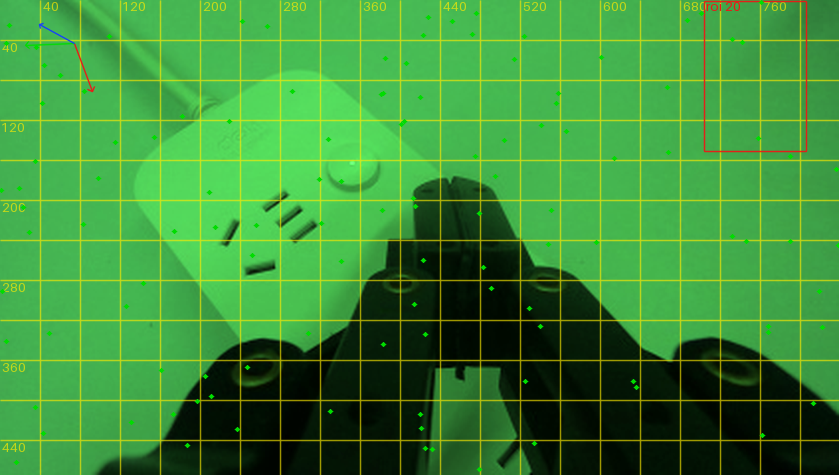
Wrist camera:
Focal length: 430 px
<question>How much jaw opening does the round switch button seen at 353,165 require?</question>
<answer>0.014 m</answer>
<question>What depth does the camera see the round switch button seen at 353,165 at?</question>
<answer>Maybe 0.121 m.</answer>
